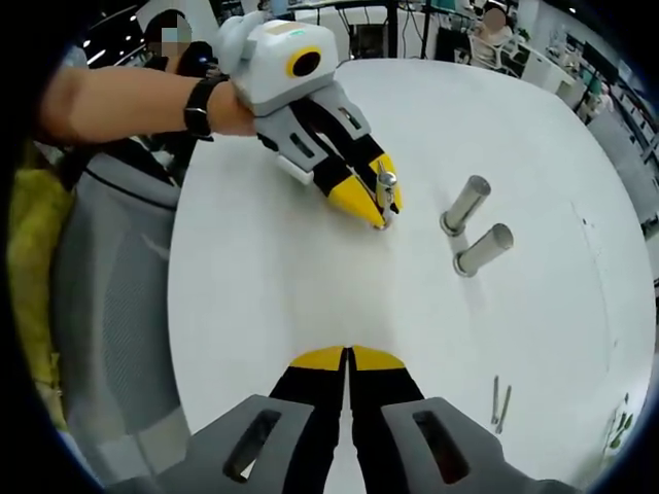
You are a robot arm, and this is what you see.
**Question:** How far into the scene is point column 461, row 92, counting from the camera (inches)?
**Answer:** I'd estimate 11.0 inches.

**Question:** Compute the depth of point column 482, row 356 in camera coordinates. (in inches)
**Answer:** It's about 5.6 inches away.

**Question:** Less than 14 inches from the camera: is that where point column 402, row 325 is?
**Answer:** Yes

